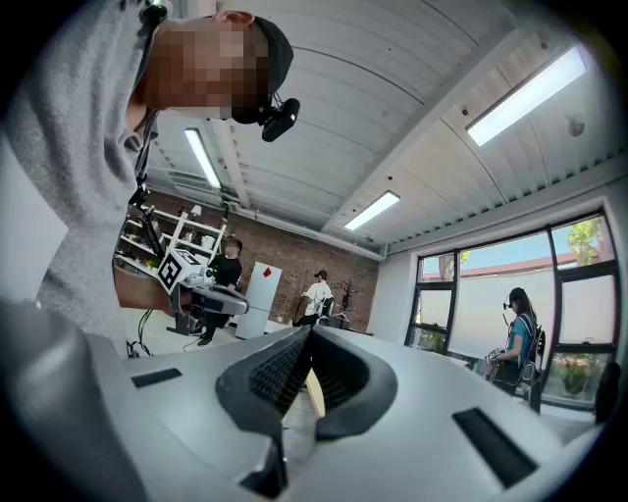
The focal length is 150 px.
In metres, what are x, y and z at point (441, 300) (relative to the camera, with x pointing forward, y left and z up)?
(2.257, -2.465, -0.891)

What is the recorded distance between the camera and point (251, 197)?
3162mm

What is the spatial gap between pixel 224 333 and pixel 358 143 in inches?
144.59

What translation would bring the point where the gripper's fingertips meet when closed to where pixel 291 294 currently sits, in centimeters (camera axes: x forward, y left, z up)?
(326.6, 47.7, -89.2)

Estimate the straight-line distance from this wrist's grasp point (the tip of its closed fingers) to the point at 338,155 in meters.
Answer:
2.022

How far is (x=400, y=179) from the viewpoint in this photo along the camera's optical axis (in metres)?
1.671

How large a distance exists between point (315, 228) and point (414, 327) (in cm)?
329.5

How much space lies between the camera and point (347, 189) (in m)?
2.224

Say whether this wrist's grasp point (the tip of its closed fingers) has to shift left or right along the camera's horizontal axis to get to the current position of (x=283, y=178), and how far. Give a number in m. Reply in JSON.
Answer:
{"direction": "left", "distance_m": 0.500}

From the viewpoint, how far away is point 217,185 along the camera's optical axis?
217.1cm

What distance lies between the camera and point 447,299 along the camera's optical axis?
211.7cm

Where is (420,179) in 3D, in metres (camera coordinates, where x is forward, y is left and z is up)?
(1.545, -1.385, 0.957)

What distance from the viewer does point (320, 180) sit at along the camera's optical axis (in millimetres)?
2198

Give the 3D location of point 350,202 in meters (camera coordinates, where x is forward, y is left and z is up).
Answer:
(2.190, -0.590, 0.802)

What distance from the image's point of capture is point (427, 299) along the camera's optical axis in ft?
8.411

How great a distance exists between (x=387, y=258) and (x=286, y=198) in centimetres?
296.7

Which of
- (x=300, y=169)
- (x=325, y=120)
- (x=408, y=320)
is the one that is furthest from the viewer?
(x=408, y=320)

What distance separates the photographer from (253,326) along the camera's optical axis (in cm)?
251.2

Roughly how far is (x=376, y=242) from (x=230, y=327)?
410.2 centimetres

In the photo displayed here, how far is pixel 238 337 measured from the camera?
2446 mm

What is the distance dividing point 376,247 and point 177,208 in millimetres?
5528

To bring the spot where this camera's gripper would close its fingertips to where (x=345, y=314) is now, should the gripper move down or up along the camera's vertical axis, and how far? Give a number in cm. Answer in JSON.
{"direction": "down", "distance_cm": 148.1}

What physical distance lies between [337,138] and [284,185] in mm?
1385

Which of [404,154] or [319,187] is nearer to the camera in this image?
[404,154]

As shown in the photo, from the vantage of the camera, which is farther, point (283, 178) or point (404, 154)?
point (283, 178)

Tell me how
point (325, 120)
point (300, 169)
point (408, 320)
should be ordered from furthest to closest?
point (408, 320) → point (300, 169) → point (325, 120)

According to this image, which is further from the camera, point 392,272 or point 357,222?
point 392,272
